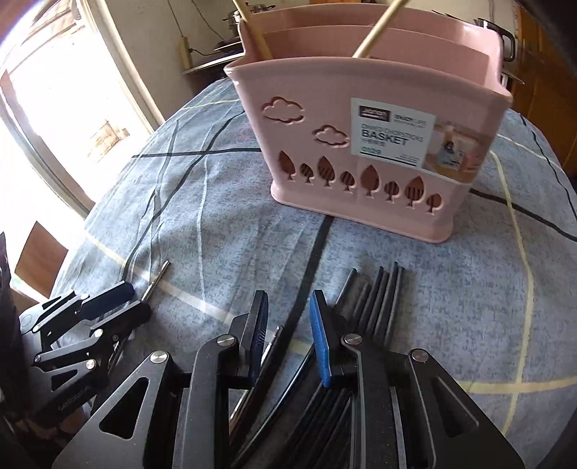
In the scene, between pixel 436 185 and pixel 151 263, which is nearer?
pixel 436 185

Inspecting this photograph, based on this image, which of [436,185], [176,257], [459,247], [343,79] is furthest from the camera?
[176,257]

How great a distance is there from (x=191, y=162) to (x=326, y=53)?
7.65 inches

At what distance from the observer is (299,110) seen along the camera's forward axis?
0.099 meters

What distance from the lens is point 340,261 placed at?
0.136 m

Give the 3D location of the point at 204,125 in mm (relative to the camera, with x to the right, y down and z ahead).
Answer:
(-124, -174, 283)

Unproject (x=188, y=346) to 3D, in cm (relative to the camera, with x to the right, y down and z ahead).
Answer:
(-6.5, 6.9, 12.5)

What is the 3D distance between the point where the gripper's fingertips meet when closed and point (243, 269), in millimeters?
39

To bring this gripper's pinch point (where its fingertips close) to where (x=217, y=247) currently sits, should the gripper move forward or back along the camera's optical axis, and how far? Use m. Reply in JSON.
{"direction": "forward", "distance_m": 0.030}

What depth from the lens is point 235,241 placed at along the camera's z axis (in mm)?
159

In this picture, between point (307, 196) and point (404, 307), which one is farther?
point (307, 196)

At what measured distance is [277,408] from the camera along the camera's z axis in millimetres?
98

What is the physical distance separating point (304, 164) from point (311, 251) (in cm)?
5.7

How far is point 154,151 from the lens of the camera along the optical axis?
0.286 meters

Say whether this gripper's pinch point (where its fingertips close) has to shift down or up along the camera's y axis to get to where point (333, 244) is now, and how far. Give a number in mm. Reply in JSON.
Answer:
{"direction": "up", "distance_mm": 35}

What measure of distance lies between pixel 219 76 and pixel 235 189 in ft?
4.544

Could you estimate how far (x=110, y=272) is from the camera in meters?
0.177

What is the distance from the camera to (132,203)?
22.6 centimetres

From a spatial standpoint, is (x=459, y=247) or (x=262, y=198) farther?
(x=262, y=198)

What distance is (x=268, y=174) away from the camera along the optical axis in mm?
193

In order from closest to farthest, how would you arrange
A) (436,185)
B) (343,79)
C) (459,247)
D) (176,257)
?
(343,79), (436,185), (459,247), (176,257)

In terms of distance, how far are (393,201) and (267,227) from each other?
8.9cm

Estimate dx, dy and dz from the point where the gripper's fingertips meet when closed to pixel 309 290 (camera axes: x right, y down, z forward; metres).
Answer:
(0.012, -0.008, 0.001)

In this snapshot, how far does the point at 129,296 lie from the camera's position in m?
0.154

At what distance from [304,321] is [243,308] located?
0.038 m

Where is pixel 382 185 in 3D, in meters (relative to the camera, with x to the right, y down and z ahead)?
(0.056, -0.033, 0.120)

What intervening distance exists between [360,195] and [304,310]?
79 millimetres
